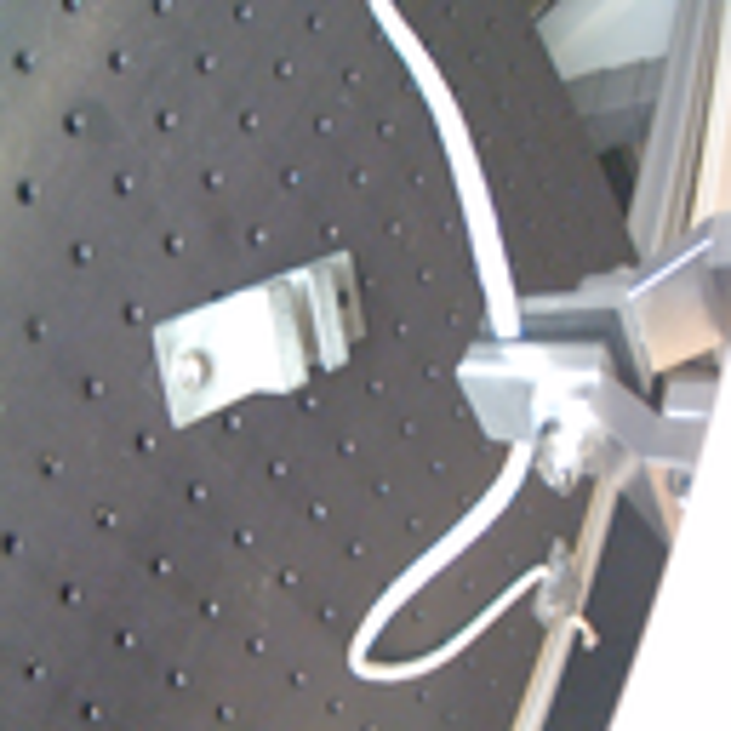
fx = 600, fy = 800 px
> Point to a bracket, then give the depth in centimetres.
(254, 334), 21.9 cm
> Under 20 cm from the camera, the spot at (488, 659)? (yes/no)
No.
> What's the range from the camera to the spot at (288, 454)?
24.4 cm.
